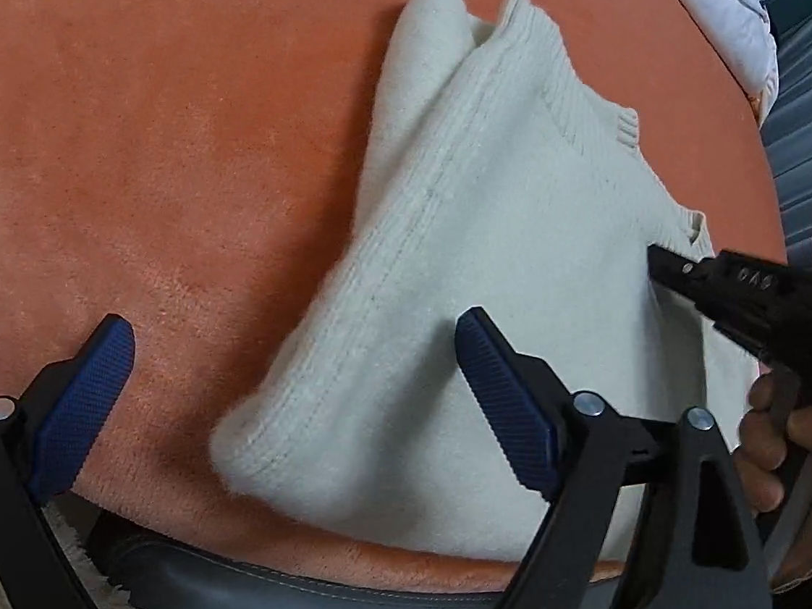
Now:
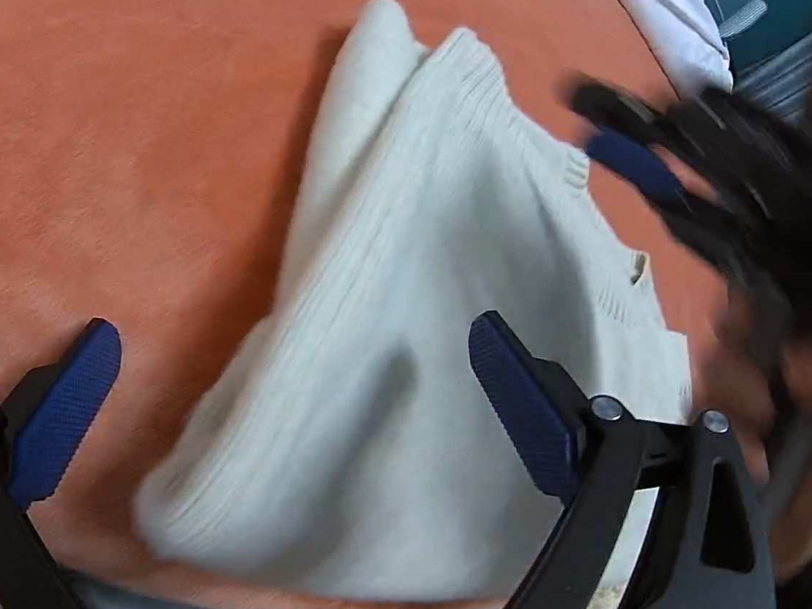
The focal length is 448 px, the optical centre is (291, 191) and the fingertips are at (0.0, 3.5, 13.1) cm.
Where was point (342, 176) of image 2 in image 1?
[407, 131]
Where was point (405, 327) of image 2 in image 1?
[467, 273]
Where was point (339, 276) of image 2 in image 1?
[400, 222]
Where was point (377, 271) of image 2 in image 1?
[438, 216]
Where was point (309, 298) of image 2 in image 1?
[372, 247]
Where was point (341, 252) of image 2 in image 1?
[403, 201]
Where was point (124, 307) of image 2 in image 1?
[204, 252]
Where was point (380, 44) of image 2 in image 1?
[435, 12]
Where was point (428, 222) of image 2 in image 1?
[489, 173]
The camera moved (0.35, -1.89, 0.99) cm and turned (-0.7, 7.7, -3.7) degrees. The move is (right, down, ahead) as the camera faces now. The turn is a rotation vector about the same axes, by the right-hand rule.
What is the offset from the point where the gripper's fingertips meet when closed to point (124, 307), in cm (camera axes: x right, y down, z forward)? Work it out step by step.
Match in image 1: (204, 252)
Lens distortion: too large to triangulate
Depth by eye ≈ 11.9 cm
Right of the camera ≈ -4.8 cm
Down from the camera ≈ 3.3 cm
From the fingertips = (right, down, depth) − fingertips = (-4.8, 3.3, 11.9) − (0.0, 3.5, 13.1) = (-4.8, -0.2, -1.2) cm
Between the fingers? maybe
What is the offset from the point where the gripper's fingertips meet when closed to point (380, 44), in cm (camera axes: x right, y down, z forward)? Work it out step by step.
Match in image 1: (435, 12)
Lens distortion: too large to triangulate
Depth by eye ≈ 18.1 cm
Right of the camera ≈ 3.8 cm
Down from the camera ≈ -6.3 cm
From the fingertips = (right, down, depth) − fingertips = (3.8, -6.3, 18.1) − (0.0, 3.5, 13.1) = (3.8, -9.8, 5.0) cm
Between the fingers? no
